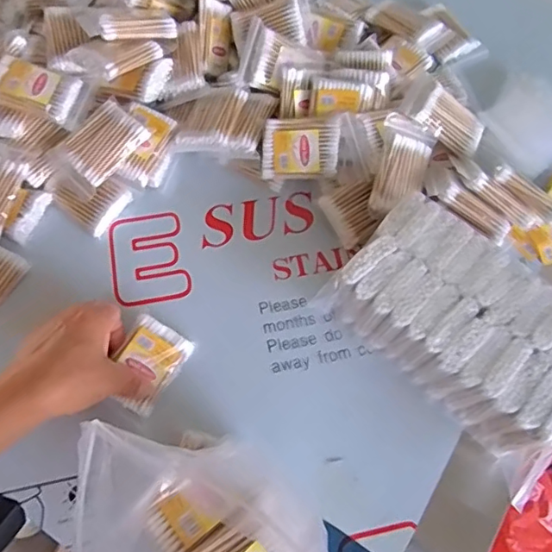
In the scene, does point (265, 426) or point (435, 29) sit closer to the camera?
point (265, 426)

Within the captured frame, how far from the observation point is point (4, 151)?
50.7 cm

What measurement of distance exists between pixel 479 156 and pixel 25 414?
463 mm

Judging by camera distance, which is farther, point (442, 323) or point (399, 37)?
point (399, 37)

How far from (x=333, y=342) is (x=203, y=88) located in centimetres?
28.7

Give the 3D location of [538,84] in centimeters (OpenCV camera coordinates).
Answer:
(28.6, -20.8, 57.7)

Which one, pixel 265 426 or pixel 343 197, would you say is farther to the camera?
pixel 343 197

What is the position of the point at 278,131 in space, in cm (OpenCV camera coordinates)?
(0.2, -13.9, 51.0)

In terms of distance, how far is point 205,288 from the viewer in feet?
1.62

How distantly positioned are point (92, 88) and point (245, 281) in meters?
0.25

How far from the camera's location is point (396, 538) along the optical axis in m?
0.41

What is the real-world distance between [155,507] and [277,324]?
0.646ft

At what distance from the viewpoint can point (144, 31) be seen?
52.8cm

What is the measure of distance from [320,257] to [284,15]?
0.26m

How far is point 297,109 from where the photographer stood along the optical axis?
0.53 meters

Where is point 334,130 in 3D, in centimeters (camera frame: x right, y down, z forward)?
(5.6, -13.9, 50.7)

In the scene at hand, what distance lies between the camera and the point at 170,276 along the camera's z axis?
0.50 meters

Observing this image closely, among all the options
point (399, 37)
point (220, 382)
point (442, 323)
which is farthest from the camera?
point (399, 37)

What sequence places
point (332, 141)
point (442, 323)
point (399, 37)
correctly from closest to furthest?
point (442, 323) < point (332, 141) < point (399, 37)

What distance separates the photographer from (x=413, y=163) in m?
0.50

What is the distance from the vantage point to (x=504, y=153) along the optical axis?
54.5 centimetres

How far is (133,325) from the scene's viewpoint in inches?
17.53

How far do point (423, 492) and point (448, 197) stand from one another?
0.844ft
